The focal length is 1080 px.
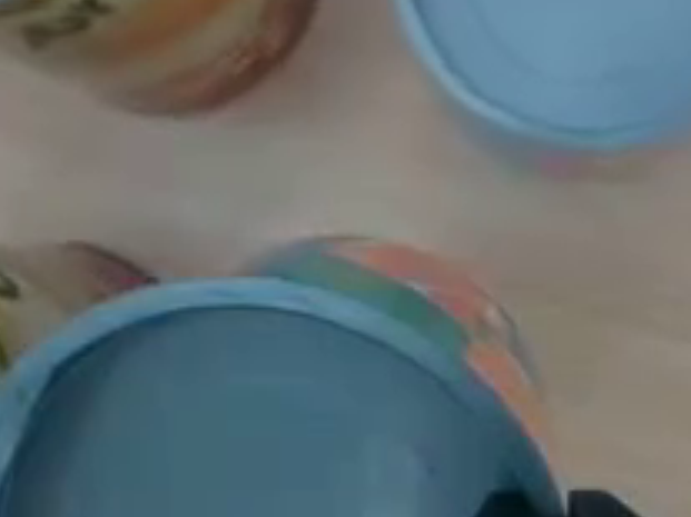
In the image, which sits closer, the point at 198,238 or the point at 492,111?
the point at 492,111

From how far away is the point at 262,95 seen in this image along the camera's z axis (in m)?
0.240

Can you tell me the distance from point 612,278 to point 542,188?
0.080ft

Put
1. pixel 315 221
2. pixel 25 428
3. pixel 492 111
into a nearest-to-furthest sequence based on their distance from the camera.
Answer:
pixel 25 428, pixel 492 111, pixel 315 221

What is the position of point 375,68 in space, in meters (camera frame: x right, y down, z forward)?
(0.007, -0.040, 0.236)

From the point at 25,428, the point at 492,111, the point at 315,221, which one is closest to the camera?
the point at 25,428

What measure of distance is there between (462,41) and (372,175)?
0.058 m

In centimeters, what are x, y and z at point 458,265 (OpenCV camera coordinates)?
(2.5, 0.2, 23.3)

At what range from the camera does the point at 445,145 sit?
23.3 cm

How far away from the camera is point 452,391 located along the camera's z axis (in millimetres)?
112

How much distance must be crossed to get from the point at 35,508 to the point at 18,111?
147 millimetres

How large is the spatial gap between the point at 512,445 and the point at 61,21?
0.313 ft

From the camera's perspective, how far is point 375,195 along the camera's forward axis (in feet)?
0.775

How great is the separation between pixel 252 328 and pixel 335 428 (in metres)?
0.014

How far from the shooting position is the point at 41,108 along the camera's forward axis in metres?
0.247

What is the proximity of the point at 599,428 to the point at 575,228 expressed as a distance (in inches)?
1.72

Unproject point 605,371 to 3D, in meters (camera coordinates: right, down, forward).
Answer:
(0.057, 0.025, 0.229)

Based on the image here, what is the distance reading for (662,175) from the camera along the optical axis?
226mm

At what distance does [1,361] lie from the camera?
0.503ft

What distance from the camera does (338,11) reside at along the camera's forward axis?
0.237 m

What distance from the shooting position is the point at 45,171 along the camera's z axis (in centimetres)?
24.7
